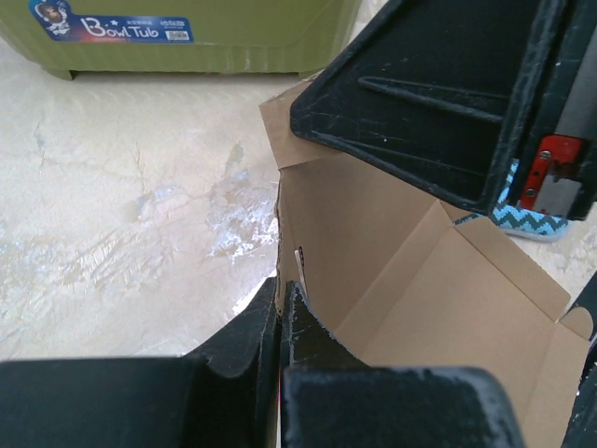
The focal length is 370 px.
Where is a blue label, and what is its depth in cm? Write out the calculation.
Pixel: (62, 25)
Endpoints: (37, 19), (189, 26)
Span in the image = √((189 - 37)² + (26 - 19)²) = 152 px
Real span ≈ 11.8 cm
Depth = focal length · real span / span in the image = 370 · 11.8 / 152 = 28.7 cm
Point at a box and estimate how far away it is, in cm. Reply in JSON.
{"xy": [411, 288], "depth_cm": 29.9}
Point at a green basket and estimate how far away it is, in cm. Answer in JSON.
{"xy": [241, 36], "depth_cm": 31.7}
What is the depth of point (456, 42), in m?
0.091
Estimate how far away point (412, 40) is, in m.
0.098
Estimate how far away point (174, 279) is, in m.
0.317
